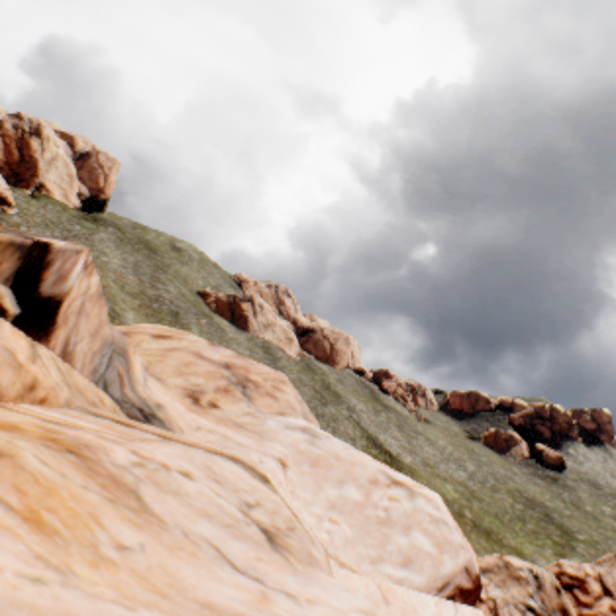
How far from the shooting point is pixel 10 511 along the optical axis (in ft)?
18.6

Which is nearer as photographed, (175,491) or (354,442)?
(175,491)

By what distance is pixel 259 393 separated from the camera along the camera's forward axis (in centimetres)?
2603

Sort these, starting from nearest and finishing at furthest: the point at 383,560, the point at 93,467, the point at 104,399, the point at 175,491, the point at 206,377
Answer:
the point at 93,467, the point at 175,491, the point at 104,399, the point at 383,560, the point at 206,377

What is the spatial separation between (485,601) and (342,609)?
36435 mm

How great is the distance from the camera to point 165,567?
6221 millimetres

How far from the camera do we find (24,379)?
935 centimetres

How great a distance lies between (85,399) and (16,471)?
5346mm

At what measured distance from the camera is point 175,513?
7358 millimetres

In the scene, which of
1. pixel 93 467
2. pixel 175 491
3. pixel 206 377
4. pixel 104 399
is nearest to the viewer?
pixel 93 467

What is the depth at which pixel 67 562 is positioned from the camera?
5.50 metres

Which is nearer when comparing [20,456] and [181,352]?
[20,456]

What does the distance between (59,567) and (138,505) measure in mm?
1659

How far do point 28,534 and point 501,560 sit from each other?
43622 millimetres

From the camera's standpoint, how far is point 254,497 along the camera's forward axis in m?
9.29

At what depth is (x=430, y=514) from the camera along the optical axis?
69.1 feet

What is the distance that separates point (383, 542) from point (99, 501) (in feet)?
47.5

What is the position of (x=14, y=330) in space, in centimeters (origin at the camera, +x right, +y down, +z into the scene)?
(-422, 21, 1022)

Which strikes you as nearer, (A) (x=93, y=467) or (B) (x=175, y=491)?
(A) (x=93, y=467)

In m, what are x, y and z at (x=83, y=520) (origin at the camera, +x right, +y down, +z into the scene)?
(-1.84, 1.74, 6.14)

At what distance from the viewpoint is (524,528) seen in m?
69.3

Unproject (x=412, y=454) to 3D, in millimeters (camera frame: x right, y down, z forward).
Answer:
(13312, 16866, 78309)

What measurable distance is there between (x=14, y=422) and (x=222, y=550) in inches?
108
